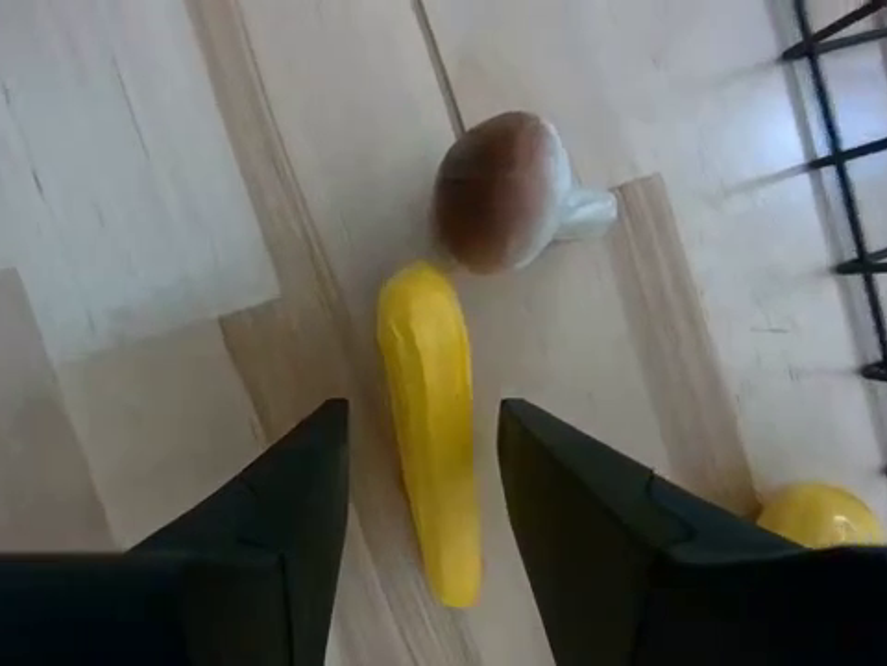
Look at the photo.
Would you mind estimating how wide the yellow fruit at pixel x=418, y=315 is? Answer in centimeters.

The estimated width of the yellow fruit at pixel x=418, y=315 is 1.4 centimeters.

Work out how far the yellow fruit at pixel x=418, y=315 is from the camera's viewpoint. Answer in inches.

Looking through the camera, the yellow fruit at pixel x=418, y=315 is about 4.3 inches away.

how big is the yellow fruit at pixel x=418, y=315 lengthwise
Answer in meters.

From one end to the other, the yellow fruit at pixel x=418, y=315 is roughly 0.065 meters.

